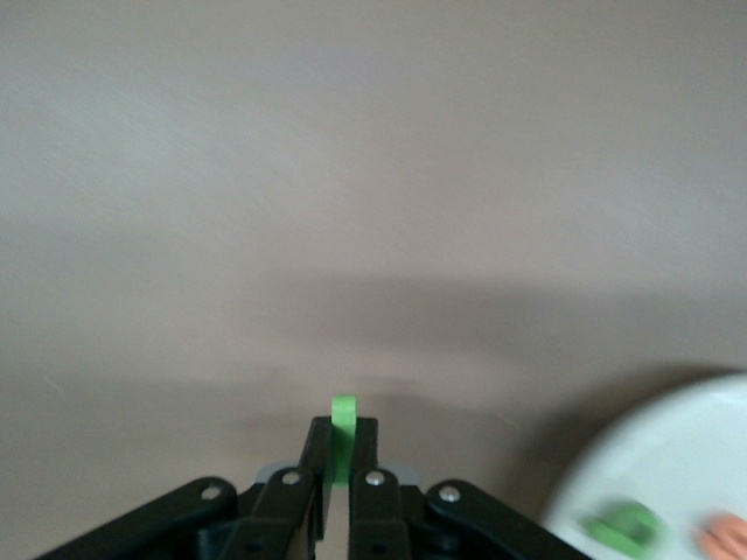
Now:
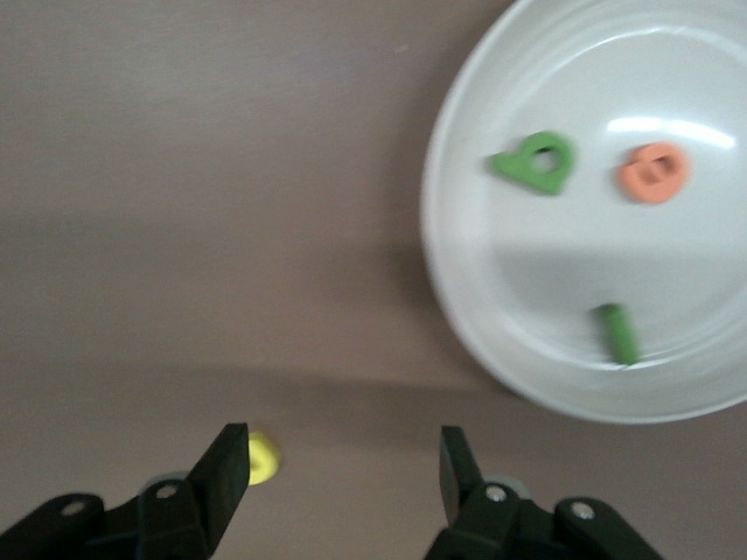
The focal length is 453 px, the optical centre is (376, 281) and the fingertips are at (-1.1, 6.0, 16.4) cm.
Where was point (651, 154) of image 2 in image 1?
[730, 529]
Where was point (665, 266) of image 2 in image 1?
out of view
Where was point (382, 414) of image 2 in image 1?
out of view
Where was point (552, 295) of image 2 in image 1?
out of view
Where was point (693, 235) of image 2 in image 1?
out of view
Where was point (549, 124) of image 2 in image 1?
[639, 492]
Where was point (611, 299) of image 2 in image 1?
out of view
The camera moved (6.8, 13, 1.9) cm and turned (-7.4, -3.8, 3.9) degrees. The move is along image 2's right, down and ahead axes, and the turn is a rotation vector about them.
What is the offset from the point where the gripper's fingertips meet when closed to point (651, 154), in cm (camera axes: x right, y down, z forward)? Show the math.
Same point in image 1: (730, 529)
Lens distortion: small
Corrected for the turn = (730, 529) rotated by (7.4, 3.8, -3.9) degrees = (773, 444)
Shift in y = 444 - 154 = 290 px
Pixels from centre = 444 - 281 = 163 px
Depth = (focal length × move down - pixels from centre × move ahead) / shift = (453 × 13 - 163 × 1.9) / 290 = (5889 - 309.7) / 290 = 5579.3 / 290 = 19.2 cm
Right of the camera ≈ 11.8 cm
Down from the camera ≈ -5.5 cm
From the fingertips = (right, down, depth) - fingertips = (11.8, -5.5, 19.2) - (-1.1, 6.0, 16.4) = (12.9, -11.5, 2.8) cm
Between the fingers? no
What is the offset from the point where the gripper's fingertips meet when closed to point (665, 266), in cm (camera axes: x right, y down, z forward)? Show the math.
Same point in image 1: out of view, so can't triangulate
Estimated depth ≈ 20.6 cm
Right of the camera ≈ 13.3 cm
Down from the camera ≈ -0.7 cm
From the fingertips = (right, down, depth) - fingertips = (13.3, -0.7, 20.6) - (-1.1, 6.0, 16.4) = (14.4, -6.7, 4.2) cm
Between the fingers? no
